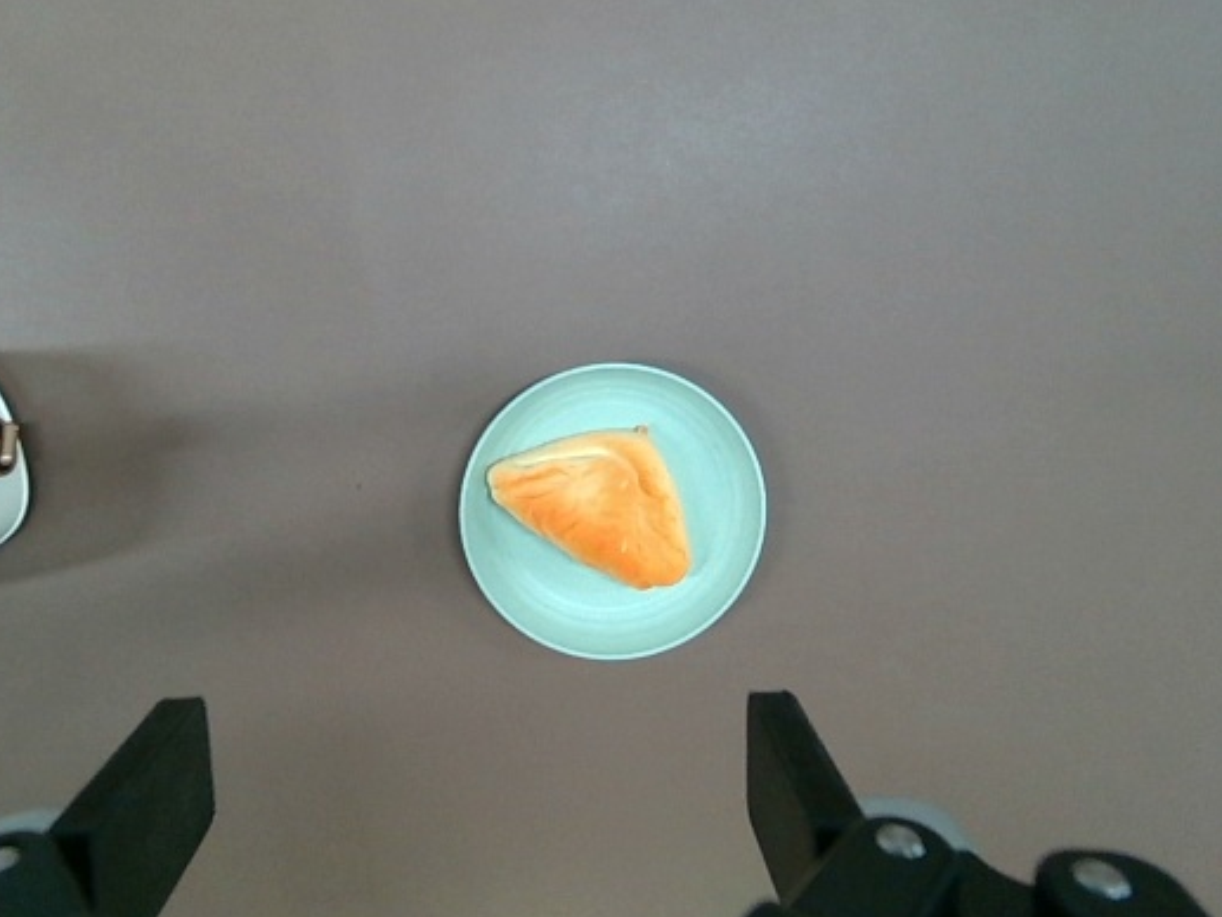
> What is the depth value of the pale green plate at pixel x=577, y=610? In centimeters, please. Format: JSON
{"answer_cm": 61.3}
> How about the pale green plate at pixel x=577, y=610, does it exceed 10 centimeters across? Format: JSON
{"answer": true}
